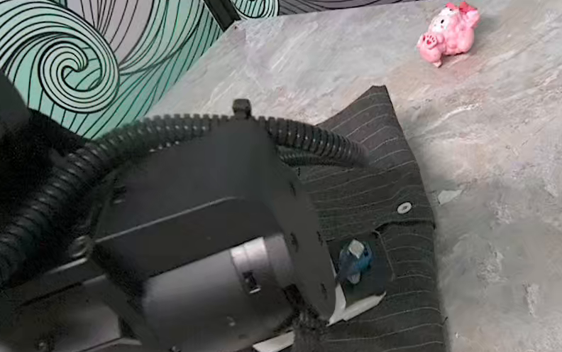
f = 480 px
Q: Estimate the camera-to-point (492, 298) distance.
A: ~30.0 cm
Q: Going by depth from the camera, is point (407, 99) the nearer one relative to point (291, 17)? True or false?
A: True
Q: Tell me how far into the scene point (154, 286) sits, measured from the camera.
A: ~16.6 cm
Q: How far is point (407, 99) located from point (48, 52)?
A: ~53.3 cm
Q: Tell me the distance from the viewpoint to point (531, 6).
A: ~51.7 cm
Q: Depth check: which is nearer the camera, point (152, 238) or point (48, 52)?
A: Point (152, 238)
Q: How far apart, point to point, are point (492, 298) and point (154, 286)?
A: ~23.1 cm
